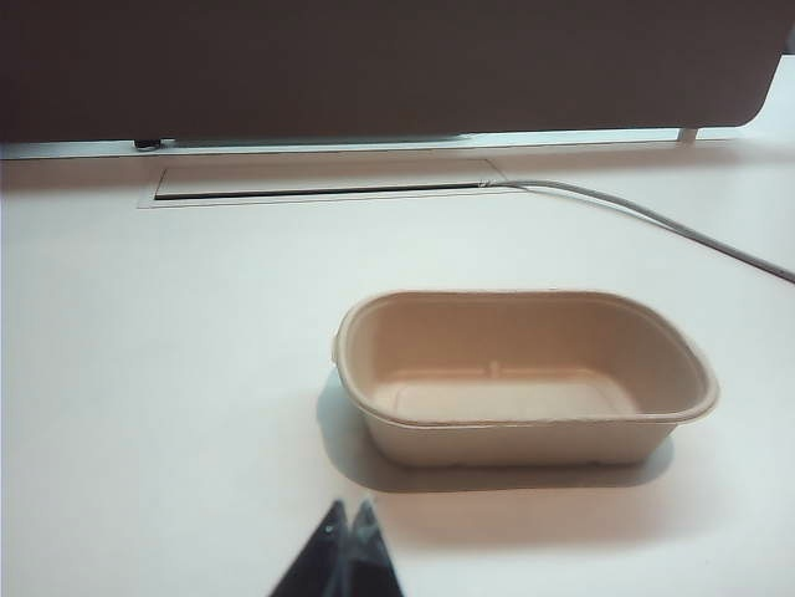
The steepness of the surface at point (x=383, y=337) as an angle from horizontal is 77°.
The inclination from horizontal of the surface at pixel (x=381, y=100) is 84°.
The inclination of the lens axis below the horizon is 32°.
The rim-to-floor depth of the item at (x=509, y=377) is 0.049 metres.
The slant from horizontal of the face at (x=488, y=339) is 75°.
